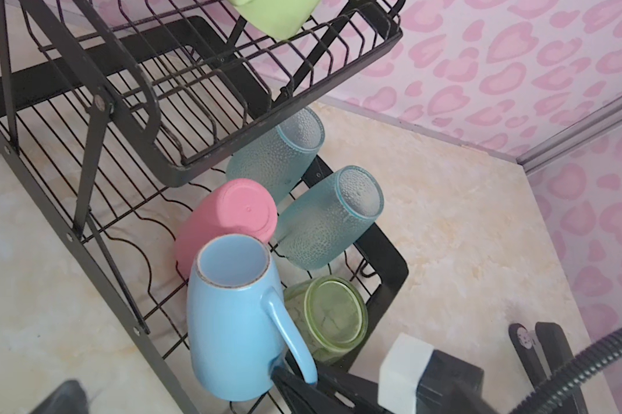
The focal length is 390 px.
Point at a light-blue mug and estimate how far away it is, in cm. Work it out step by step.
Location: (241, 324)
Endpoints: (205, 245), (264, 392)
Size in the image = √((264 − 205)² + (392 − 245)²) = 158 px
Physical size ≈ 11.7 cm
Distance = focal length × physical size ÷ size in the image = 390 × 11.7 ÷ 158 = 28.9 cm
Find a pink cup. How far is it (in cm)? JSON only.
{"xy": [237, 211], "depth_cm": 33.3}
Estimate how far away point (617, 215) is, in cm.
71.2
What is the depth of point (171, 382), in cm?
32.7
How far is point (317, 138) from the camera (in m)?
0.40
